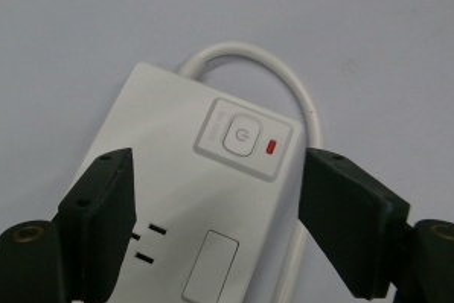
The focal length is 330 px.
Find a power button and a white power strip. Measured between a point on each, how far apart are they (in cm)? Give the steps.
Power button: at (244, 128), depth ≈ 14.6 cm
White power strip: at (214, 143), depth ≈ 14.5 cm
Offset across the image ≈ 1.5 cm
Depth offset = 14.6 − 14.5 = 0.1 cm
Straight-line distance = √(offset across the image² + depth offset²) = √(1.5² + 0.1²) = 1.5 cm
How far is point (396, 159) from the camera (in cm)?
17.0
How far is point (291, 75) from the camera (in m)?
0.176
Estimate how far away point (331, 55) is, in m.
0.185
